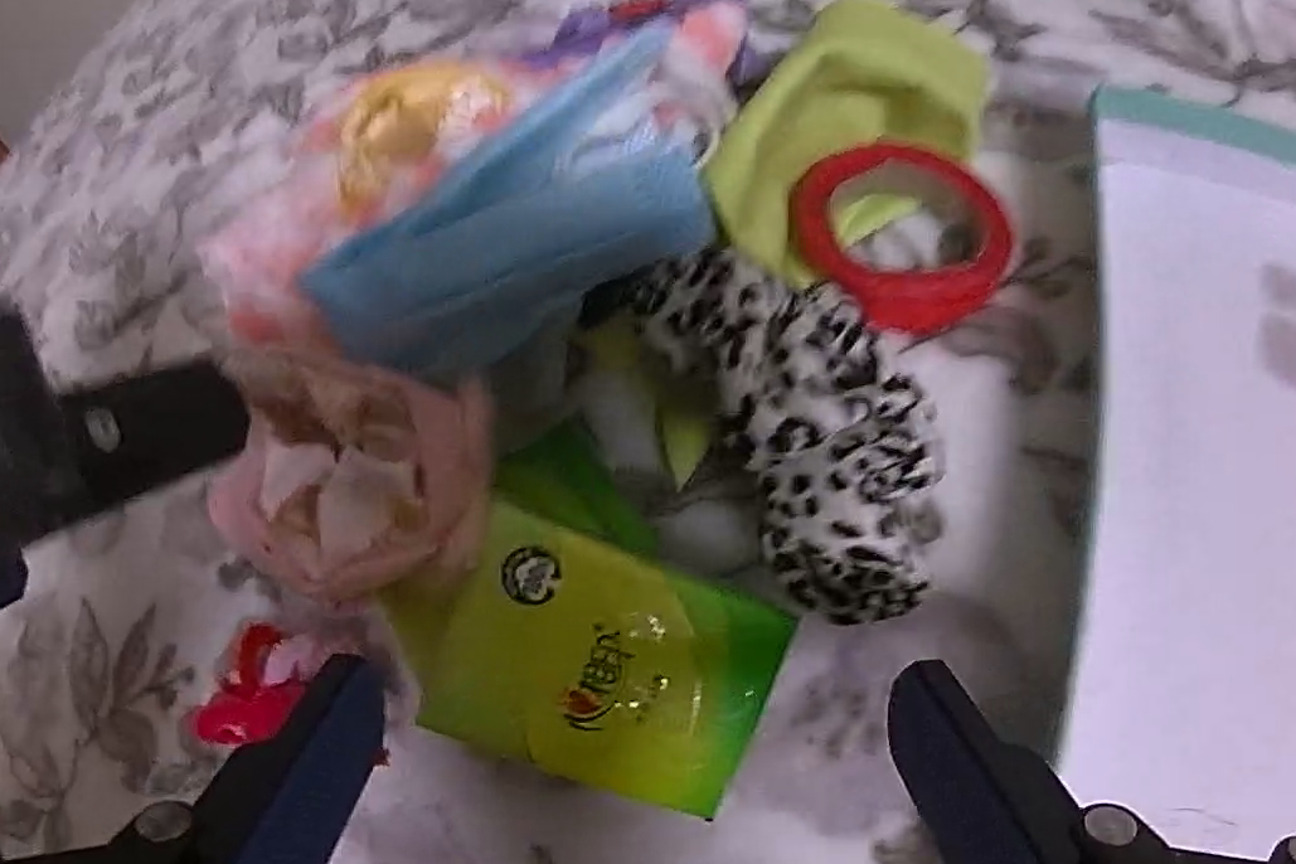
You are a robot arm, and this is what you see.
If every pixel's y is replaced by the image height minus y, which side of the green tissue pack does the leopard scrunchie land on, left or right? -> right
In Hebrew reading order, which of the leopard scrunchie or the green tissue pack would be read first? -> the leopard scrunchie
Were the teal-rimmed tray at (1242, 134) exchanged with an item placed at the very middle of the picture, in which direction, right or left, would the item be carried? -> right
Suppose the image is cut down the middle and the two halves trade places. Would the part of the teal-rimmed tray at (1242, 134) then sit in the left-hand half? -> yes
